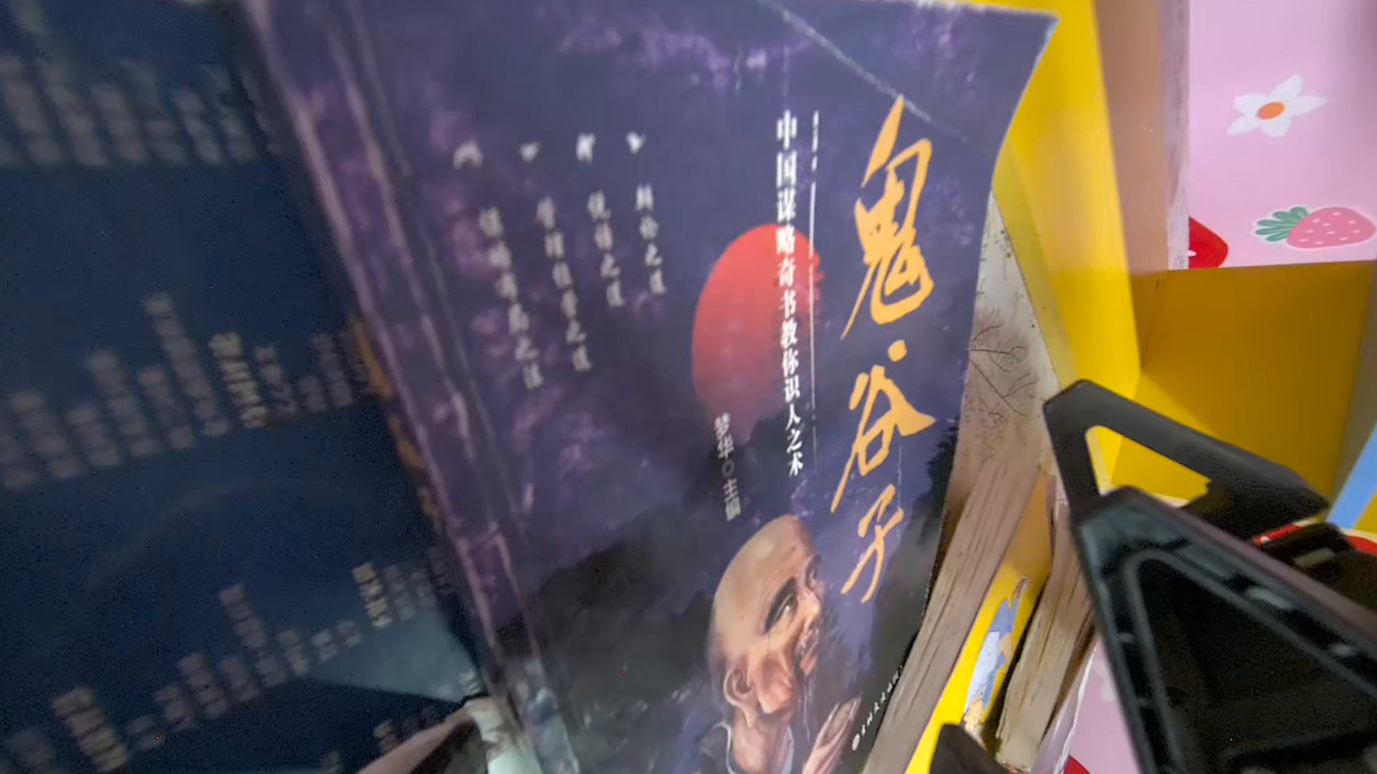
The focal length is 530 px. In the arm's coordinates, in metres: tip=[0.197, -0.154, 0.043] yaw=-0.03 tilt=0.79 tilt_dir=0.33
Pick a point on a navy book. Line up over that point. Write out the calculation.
Navy book: at (141, 364)
Spot straight below the gripper: (652, 712)
Offset right in the image ≈ -0.060 m
Offset up in the image ≈ 0.066 m
Image right, in the arm's axes = (cos(yaw), sin(yaw)) = (cos(-0.03), sin(-0.03)) = (1.000, -0.030)
Image up, in the arm's axes = (-sin(yaw), cos(yaw)) = (0.030, 1.000)
Move = offset right × image right + offset up × image up = -0.060 × (1.000, -0.030) + 0.066 × (0.030, 1.000) = (-0.058, 0.068) m
New position = tip + move = (0.197, -0.154) + (-0.058, 0.068) = (0.139, -0.086) m
Length of the move = √((-0.058)² + 0.068²) = 0.089 m
Lined up before the move (within 0.02 m)? 0.089 ≥ 0.02, so no
